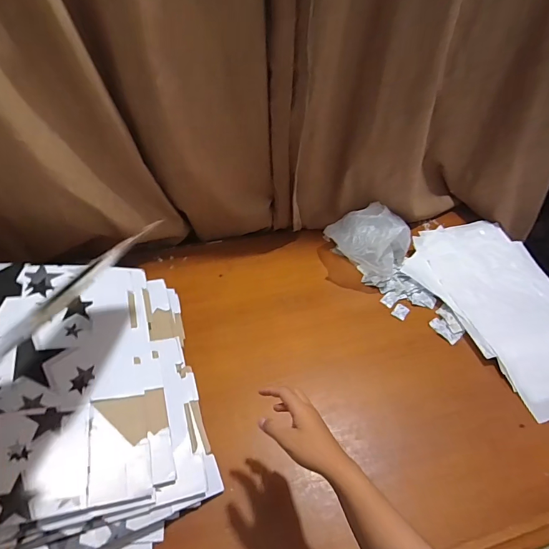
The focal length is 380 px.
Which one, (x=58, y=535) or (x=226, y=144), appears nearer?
(x=58, y=535)

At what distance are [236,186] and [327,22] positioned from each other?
33.5 cm

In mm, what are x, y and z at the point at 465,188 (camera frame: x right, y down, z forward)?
(510, -231, 1022)

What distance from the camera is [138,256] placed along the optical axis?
927 millimetres

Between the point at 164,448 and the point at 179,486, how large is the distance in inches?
2.30

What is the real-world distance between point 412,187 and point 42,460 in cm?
86.7

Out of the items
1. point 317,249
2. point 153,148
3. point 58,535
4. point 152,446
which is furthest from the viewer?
point 317,249

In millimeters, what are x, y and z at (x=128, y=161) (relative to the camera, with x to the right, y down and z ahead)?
(-274, -211, 716)

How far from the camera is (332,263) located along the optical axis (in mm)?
947

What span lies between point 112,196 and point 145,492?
52.3 centimetres

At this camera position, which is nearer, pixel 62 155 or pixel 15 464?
pixel 15 464

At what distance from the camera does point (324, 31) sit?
2.064 ft

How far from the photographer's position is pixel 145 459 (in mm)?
569

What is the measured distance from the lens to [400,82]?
704mm

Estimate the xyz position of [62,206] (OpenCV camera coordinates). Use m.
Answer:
(-0.399, -0.128, 0.717)

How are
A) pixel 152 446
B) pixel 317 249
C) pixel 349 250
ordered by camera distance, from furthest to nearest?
1. pixel 317 249
2. pixel 349 250
3. pixel 152 446

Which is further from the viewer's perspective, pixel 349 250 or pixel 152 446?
pixel 349 250

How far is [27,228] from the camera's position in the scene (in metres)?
0.74

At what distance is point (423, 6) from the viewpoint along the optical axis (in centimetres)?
61.5

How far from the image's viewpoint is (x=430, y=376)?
738 millimetres

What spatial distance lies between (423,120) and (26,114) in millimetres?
688

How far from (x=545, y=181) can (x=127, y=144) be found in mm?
928

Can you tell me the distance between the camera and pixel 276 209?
0.93m
